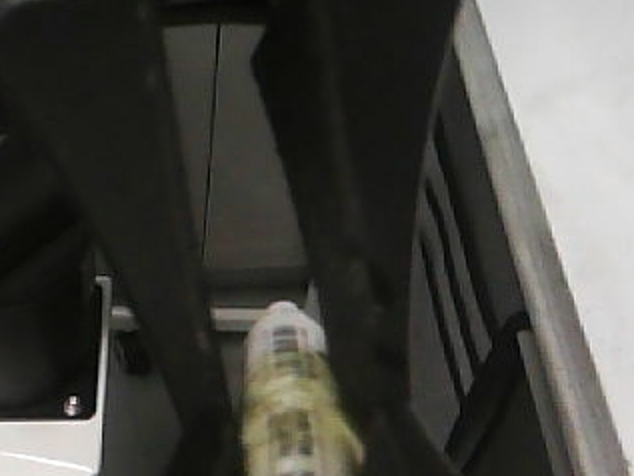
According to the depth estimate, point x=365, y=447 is 102 millimeters from the camera.
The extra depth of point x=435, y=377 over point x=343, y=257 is 611 millimeters.
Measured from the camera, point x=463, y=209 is 591 millimeters away.
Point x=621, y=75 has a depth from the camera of 466 millimeters.
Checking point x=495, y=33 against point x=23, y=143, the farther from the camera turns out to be point x=495, y=33.
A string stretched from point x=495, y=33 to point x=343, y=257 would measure 454 millimeters.
